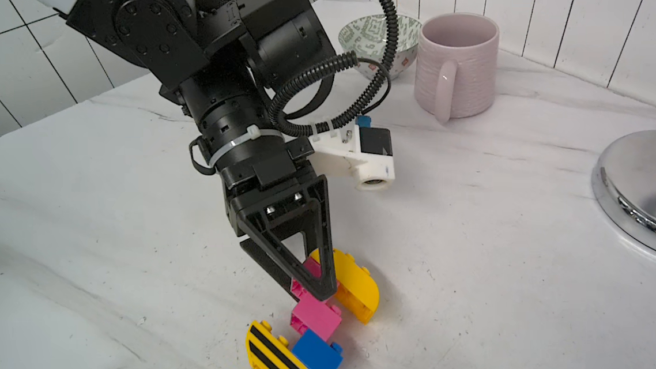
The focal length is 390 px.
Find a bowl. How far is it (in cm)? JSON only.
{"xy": [371, 31], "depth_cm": 56.4}
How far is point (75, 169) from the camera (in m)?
0.47
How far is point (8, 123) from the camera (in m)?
0.58
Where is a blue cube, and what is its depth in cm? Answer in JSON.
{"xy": [317, 353], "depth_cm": 27.0}
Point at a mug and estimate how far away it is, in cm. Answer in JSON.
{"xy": [457, 66], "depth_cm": 42.6}
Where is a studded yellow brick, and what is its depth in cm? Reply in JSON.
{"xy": [355, 287], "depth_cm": 30.4}
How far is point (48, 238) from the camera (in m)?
0.40
